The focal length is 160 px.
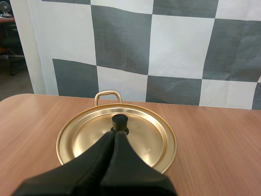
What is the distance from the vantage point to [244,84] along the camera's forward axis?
446mm

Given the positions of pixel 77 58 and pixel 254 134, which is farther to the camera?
pixel 77 58

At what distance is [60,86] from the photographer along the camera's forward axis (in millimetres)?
543

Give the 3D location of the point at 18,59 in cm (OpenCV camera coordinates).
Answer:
(-205.5, -69.4, 281.7)

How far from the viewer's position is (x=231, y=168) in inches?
10.86

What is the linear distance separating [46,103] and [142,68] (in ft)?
0.921

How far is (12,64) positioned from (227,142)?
3376 millimetres

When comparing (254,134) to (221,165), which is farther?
(254,134)

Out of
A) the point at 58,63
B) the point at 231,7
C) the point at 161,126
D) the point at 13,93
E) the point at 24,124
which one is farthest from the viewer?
the point at 13,93

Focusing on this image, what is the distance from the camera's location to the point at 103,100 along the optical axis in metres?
0.454

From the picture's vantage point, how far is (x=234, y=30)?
1.315 feet

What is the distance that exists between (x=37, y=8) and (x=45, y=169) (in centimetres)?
42.3

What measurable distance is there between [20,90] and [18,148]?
2175 mm

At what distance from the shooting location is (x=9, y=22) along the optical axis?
271.3 centimetres

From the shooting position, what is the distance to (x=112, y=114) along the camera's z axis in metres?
0.296

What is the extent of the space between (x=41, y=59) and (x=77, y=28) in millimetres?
174

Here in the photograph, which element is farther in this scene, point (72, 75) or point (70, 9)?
point (72, 75)

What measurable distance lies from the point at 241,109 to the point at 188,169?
299mm

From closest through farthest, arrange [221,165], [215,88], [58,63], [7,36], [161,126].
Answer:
[161,126]
[221,165]
[215,88]
[58,63]
[7,36]

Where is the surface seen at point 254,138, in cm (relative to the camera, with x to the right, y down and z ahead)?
(26.9, 9.0, 34.9)

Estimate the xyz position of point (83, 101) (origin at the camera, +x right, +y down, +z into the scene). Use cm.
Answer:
(-14.0, 1.1, 44.8)

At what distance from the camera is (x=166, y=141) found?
9.12 inches

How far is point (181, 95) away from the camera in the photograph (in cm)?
45.9
